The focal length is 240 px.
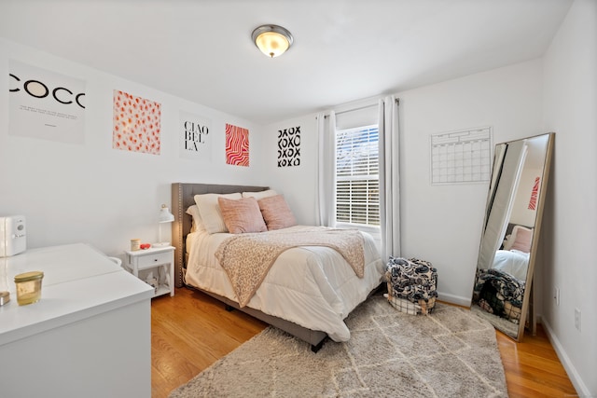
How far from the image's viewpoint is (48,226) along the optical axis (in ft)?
6.74

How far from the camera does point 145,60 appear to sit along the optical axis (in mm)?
2158

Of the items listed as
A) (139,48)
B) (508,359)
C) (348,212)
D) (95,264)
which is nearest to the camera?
(95,264)

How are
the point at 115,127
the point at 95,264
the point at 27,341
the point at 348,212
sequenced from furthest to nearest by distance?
1. the point at 348,212
2. the point at 115,127
3. the point at 95,264
4. the point at 27,341

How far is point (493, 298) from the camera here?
2.14 m

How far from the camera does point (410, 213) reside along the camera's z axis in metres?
2.79

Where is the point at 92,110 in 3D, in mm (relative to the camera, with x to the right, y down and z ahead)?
(-2016, -869, 2314)

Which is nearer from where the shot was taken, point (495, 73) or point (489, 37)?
point (489, 37)

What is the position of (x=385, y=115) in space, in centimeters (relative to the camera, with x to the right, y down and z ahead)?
(105, -102, 286)

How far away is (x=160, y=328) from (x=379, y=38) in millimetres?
2989

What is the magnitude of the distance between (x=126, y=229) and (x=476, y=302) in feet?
12.0

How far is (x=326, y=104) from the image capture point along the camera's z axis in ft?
10.7

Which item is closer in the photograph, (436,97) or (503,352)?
(503,352)

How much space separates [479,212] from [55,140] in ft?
13.4

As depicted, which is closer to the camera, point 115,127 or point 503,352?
point 503,352

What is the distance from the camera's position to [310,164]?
361 centimetres

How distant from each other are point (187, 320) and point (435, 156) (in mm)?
3023

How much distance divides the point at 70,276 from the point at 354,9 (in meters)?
2.24

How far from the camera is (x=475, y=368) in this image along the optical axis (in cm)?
153

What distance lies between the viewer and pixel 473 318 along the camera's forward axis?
85.0 inches

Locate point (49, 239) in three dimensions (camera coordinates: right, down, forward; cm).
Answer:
(-217, 35, 206)

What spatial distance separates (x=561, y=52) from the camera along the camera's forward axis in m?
1.74

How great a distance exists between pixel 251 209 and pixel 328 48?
1.85 m
